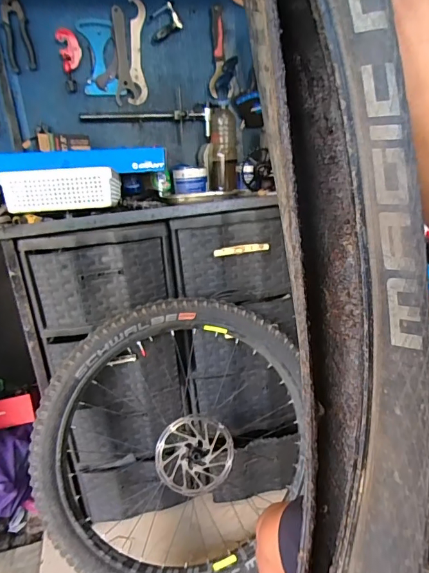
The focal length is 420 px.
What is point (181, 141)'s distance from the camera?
1318 millimetres

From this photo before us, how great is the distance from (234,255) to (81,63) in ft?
2.276

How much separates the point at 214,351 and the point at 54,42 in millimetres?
929

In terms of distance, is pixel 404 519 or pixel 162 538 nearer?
pixel 404 519

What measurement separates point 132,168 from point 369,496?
3.327 feet

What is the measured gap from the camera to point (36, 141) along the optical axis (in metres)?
1.127

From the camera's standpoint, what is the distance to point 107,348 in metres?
0.906

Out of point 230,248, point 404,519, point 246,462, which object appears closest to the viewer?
point 404,519

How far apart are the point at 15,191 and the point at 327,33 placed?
859mm

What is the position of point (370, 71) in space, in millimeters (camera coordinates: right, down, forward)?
(73, -99, 201)

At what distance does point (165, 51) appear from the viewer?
122.6 centimetres

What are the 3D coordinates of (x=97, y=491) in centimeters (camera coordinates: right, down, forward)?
(-31.4, 55.0, 110.0)

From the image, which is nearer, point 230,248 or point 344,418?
point 344,418

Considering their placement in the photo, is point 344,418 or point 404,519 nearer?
point 404,519

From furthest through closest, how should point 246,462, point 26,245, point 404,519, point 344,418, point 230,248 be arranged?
point 246,462, point 230,248, point 26,245, point 344,418, point 404,519

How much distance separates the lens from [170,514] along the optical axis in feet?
3.838

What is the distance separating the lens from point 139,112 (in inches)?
50.25

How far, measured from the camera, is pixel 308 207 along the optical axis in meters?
0.249

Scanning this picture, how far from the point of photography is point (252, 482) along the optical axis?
1.155 m

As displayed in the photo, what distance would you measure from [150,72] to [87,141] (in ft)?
0.939

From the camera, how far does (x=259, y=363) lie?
112.3 cm

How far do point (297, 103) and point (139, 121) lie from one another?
44.84 inches

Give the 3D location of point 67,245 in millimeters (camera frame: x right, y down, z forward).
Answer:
(-325, -90, 934)
